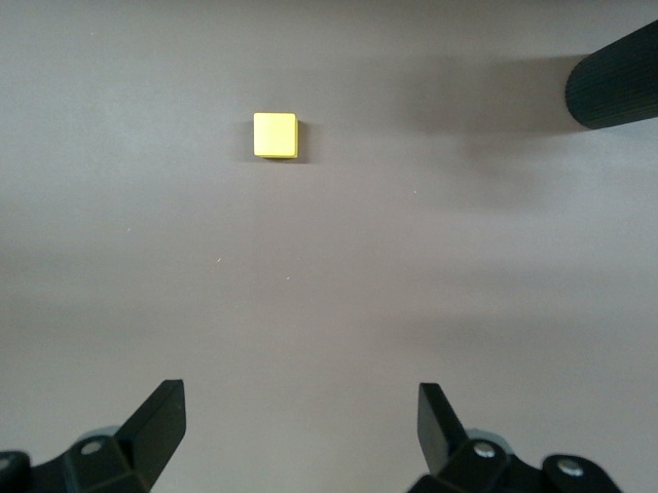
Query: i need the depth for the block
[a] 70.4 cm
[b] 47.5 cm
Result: b
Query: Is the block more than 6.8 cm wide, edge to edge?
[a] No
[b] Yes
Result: a
